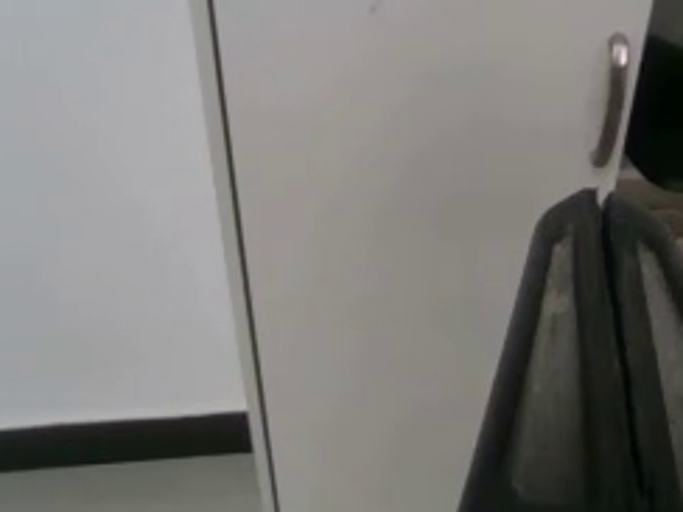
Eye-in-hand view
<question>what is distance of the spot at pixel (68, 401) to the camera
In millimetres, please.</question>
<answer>That's 1040 mm.</answer>
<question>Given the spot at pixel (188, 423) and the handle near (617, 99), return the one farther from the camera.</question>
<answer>The spot at pixel (188, 423), it's more distant.</answer>
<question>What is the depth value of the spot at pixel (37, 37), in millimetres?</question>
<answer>775 mm from the camera.</answer>
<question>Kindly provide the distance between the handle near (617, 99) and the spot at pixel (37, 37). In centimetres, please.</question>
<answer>My estimate is 48 cm.</answer>
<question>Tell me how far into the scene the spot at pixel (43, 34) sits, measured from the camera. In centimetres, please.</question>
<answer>The depth is 77 cm.</answer>
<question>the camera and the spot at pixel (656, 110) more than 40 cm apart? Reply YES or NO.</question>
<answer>YES.</answer>
